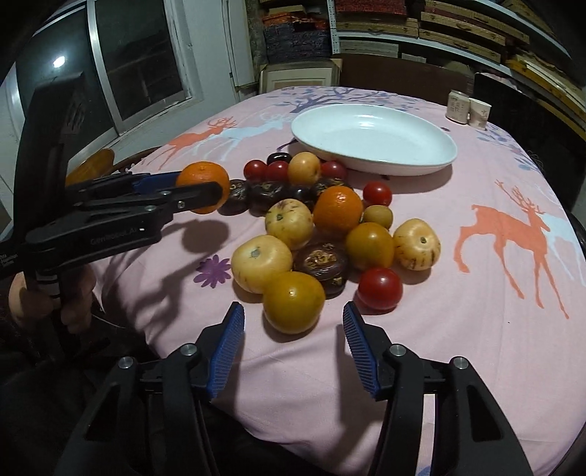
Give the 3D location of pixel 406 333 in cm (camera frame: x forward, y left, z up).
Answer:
(12.9, -7.4, -5.6)

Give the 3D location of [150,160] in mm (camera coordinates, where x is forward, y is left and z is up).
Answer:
(364, 293, 181)

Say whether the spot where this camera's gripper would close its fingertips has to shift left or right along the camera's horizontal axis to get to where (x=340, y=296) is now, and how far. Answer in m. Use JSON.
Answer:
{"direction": "right", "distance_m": 0.032}

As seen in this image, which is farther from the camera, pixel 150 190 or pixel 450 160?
pixel 450 160

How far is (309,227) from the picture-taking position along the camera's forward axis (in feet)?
0.574

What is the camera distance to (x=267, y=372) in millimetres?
122

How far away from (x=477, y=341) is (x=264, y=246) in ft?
0.570

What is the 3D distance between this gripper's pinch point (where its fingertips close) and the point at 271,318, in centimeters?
1.5

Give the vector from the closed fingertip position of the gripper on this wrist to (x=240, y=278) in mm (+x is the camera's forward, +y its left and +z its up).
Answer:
(18, 37, 18)

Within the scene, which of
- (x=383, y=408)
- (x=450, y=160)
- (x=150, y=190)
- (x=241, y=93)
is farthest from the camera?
(x=241, y=93)

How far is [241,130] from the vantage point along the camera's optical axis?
406 millimetres

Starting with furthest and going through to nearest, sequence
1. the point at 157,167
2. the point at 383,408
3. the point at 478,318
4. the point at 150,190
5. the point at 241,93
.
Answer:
1. the point at 241,93
2. the point at 157,167
3. the point at 150,190
4. the point at 478,318
5. the point at 383,408

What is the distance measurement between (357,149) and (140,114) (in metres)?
1.416

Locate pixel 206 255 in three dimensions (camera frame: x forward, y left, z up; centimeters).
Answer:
(19.4, 8.1, -0.5)

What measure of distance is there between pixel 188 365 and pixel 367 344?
0.219ft

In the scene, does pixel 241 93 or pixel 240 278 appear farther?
pixel 241 93

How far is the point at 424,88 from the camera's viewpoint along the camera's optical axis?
0.944 meters

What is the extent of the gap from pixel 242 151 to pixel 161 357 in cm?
31.4

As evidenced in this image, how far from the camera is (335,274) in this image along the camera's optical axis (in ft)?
0.492

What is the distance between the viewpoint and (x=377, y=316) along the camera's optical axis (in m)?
0.141

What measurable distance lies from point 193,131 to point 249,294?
459 mm

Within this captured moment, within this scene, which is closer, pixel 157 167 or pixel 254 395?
pixel 254 395

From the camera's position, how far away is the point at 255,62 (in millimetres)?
1326

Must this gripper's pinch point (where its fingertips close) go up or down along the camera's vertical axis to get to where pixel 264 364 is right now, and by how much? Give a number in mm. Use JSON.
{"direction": "down", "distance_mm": 34}

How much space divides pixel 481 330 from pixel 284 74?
1.812 meters

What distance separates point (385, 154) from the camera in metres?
0.283

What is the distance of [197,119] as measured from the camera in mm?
1251
